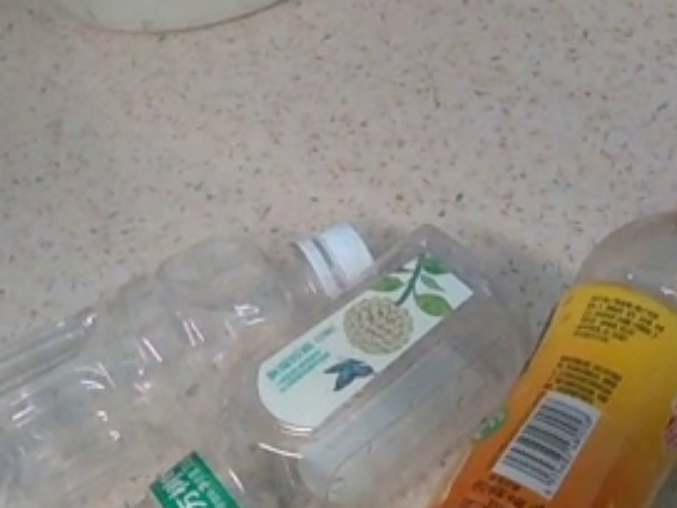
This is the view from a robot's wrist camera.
the depth at the spot at pixel (461, 307) in meters? Digits only. 0.321
Which one is more in the foreground, the spot at pixel (653, 389) or the spot at pixel (372, 145)? spot at pixel (653, 389)
Find the real distance, not the image one, between the spot at pixel (436, 362) and the spot at pixel (23, 474). In meters, please. Digits only. 0.145
I'd like the distance from the camera to the spot at pixel (18, 377). In meters, please. Digits only. 0.330
What depth would a depth sensor at the camera report for the spot at pixel (436, 362) in meters? Digits only. 0.314
